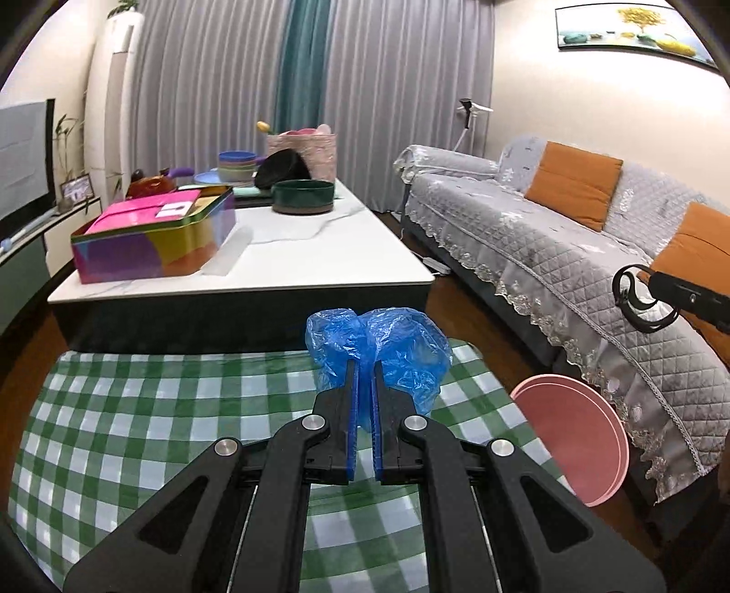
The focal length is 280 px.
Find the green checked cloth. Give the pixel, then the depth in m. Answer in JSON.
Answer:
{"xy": [159, 410], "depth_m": 0.241}

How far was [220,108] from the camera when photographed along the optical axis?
58.01 inches

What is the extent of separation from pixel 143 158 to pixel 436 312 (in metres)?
2.29

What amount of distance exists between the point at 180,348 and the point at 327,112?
6.546 feet

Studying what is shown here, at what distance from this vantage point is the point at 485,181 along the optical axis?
168.2 centimetres

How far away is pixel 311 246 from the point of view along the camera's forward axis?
41.4 centimetres

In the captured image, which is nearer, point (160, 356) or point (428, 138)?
point (160, 356)

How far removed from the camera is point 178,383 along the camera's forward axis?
0.921 feet

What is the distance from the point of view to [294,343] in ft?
1.16

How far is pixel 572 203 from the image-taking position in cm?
103.1

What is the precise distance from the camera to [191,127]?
1.48 m

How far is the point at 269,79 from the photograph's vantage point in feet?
4.79

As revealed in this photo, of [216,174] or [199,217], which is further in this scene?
[216,174]

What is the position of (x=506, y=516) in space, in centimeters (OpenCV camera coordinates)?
(3.1, 4.8, 4.2)

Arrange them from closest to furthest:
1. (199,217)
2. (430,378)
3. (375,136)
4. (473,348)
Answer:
(430,378), (199,217), (473,348), (375,136)

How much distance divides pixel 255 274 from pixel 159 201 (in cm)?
22.9

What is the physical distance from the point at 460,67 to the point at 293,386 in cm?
259.0

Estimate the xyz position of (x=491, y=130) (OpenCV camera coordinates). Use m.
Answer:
(1.075, -1.428, 1.919)
